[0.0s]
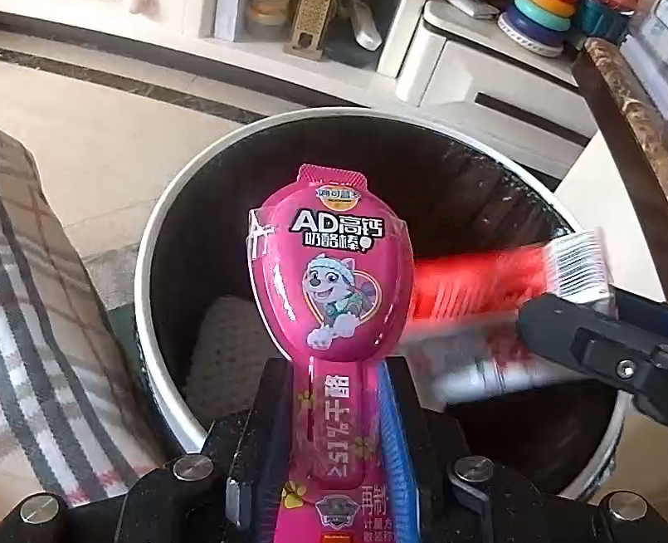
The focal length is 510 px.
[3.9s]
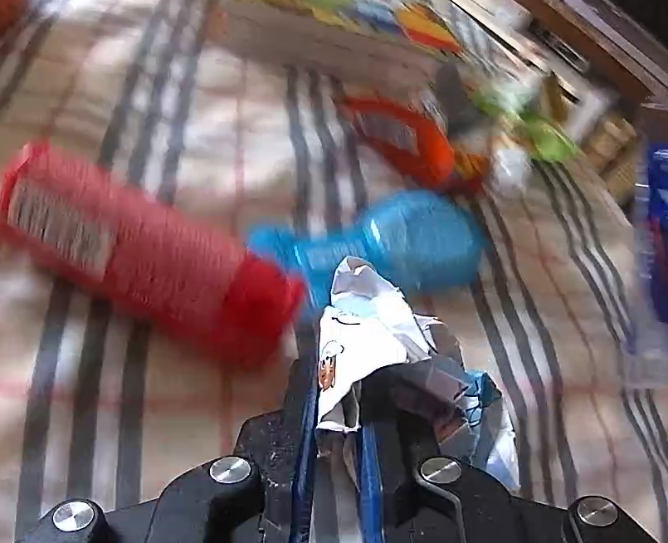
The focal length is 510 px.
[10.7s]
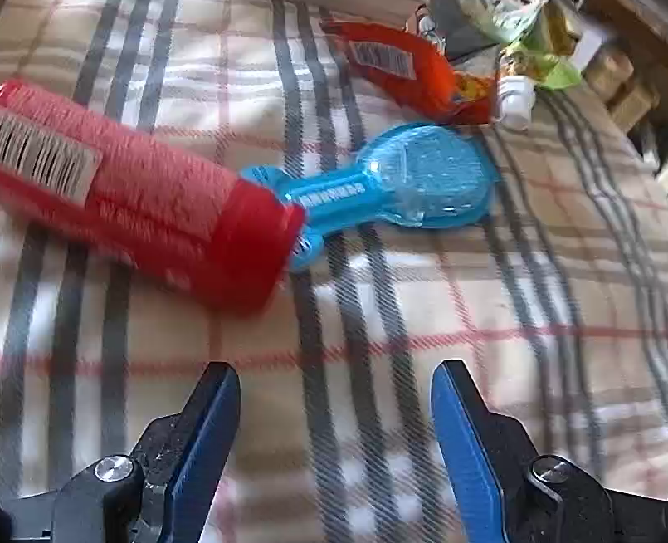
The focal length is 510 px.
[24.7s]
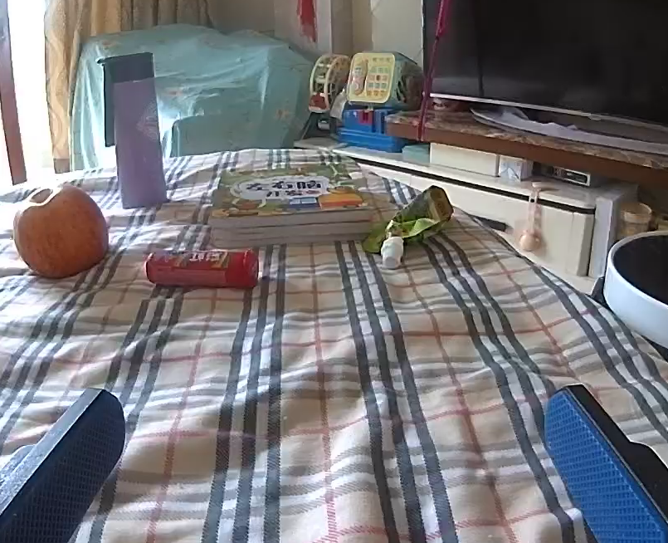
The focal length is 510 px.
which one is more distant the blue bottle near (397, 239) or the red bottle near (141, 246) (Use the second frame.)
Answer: the blue bottle
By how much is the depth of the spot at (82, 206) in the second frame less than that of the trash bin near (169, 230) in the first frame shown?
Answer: 6.1 cm
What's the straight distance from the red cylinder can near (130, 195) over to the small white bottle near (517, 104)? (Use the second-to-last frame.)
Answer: 19.8 cm
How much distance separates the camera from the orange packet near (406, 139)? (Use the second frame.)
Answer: 21.0 cm
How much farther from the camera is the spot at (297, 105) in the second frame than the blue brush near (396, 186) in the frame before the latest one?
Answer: 6.9 cm
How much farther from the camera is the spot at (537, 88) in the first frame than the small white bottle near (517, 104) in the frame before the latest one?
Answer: 67.2 cm
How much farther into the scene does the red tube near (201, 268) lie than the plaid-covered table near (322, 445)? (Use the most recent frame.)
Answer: 15.0 cm
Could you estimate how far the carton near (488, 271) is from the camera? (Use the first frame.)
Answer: 17.5 cm
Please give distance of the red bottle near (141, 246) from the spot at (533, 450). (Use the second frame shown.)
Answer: 14.7 cm
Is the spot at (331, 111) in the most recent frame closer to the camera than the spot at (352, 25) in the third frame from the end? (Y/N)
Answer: N
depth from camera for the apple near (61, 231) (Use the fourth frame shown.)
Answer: 41.6 cm
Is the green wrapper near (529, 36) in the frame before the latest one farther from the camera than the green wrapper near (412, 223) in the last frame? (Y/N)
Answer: N
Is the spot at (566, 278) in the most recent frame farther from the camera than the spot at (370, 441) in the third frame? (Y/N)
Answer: Y
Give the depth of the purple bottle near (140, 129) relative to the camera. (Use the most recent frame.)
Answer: 57.6 cm
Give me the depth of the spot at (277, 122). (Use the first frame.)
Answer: 22.7 cm
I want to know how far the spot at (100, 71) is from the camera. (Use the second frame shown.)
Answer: 19.6 cm
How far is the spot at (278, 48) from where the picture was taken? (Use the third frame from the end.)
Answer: 25.1 cm
